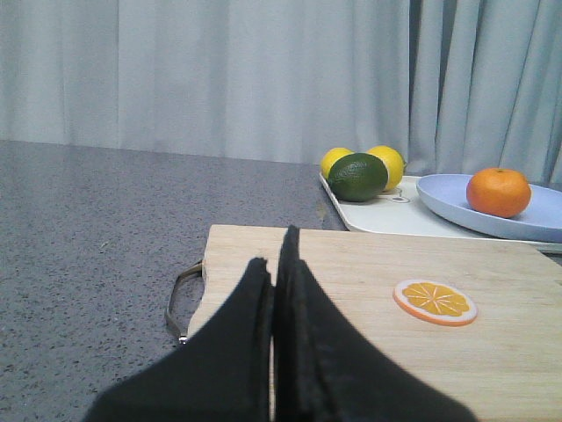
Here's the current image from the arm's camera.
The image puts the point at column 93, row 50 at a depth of 71 cm.
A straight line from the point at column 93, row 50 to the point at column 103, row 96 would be 7 cm long.
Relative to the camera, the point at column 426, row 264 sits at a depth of 38 cm.
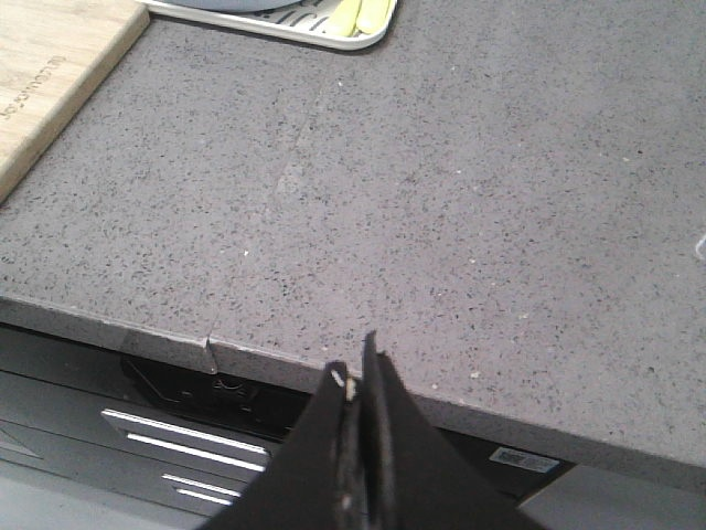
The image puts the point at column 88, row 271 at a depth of 31 cm.
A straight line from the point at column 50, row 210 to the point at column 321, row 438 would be 32 cm long.
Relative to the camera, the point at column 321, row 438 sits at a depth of 8 cm.
